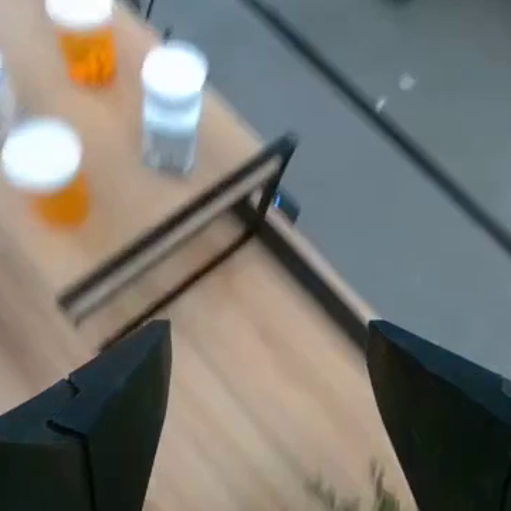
1. If you covered the half of the photo that does show the white cap at x=43, y=146, which half would stay visible, right or left?
Right
2. With y measured upward from the image's bottom edge, which of the white cap at x=43, y=146 or the orange bottle at x=90, y=37 comes first when sorting by y ascending?
The white cap
